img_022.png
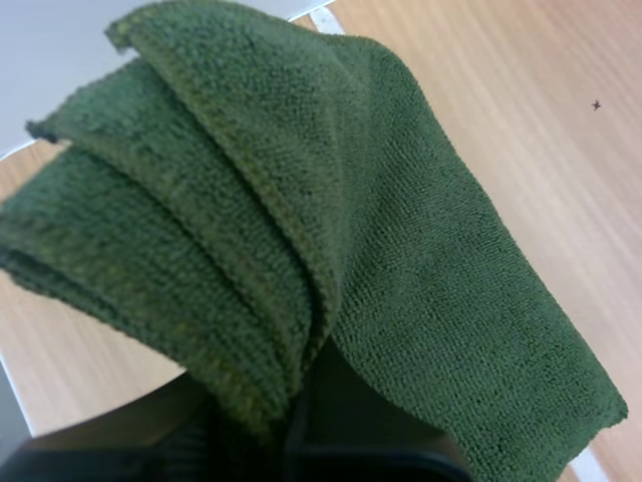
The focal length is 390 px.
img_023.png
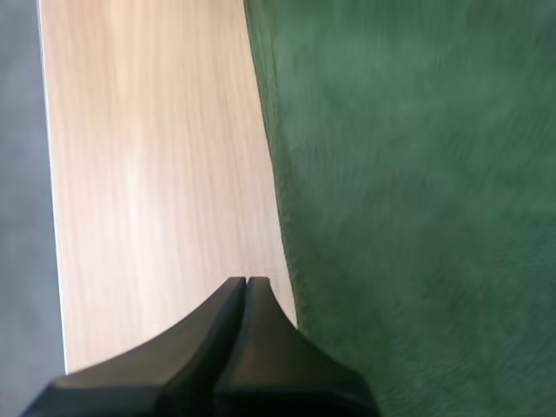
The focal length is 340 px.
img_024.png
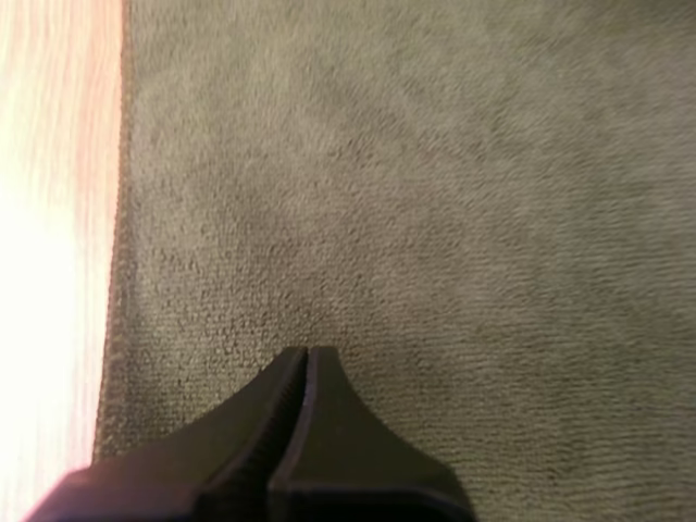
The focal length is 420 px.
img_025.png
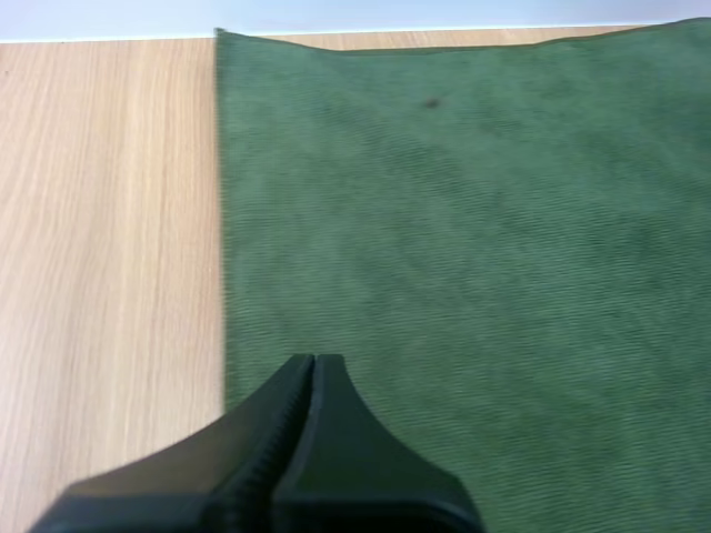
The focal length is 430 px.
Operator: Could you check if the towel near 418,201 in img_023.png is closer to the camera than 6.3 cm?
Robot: no
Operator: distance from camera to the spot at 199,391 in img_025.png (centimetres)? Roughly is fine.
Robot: approximately 22 cm
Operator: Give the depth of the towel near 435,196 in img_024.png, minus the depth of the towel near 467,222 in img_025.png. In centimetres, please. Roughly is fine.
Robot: -12 cm
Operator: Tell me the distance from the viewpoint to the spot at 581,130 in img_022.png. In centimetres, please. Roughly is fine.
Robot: approximately 20 cm
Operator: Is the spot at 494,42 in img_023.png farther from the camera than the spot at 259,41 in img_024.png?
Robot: no
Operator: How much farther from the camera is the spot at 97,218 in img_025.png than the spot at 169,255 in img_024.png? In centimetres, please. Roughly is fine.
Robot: 11 cm
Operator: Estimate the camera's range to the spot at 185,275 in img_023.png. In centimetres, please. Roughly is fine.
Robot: approximately 19 cm
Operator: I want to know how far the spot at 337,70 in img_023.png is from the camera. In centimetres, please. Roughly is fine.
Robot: approximately 16 cm
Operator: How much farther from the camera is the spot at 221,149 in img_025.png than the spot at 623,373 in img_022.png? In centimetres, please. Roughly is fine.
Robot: 9 cm
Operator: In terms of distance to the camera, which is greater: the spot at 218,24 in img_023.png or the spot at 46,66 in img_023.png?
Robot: the spot at 46,66 in img_023.png
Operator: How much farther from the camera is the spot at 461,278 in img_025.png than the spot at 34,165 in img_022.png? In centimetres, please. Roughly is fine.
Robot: 5 cm
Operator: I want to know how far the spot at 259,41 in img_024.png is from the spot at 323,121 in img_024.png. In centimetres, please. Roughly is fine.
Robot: approximately 4 cm
